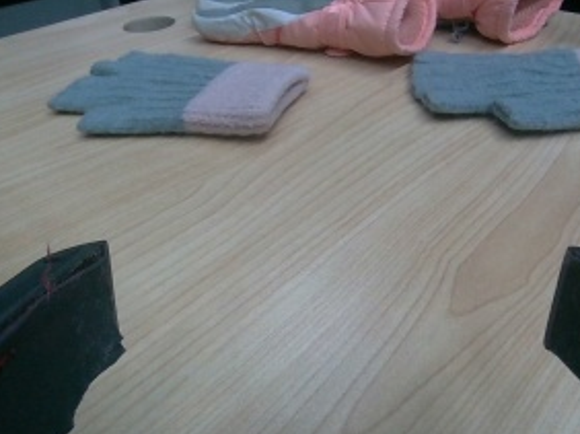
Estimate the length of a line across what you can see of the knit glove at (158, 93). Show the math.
Actual span ≈ 15.8 cm
Edge pixels: (60, 93), (301, 93)
Apparent span = 301 − 60 = 241 px
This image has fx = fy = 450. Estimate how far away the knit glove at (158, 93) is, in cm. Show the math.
Depth = focal length × actual span ÷ apparent span = 450 × 15.8 ÷ 241 = 29.5 cm
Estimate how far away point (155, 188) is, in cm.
22.0
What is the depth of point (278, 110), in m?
0.26
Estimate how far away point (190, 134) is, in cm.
26.0
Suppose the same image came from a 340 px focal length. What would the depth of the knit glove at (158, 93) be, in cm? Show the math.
Depth = focal length × actual span ÷ apparent span = 340 × 15.8 ÷ 241 = 22.3 cm
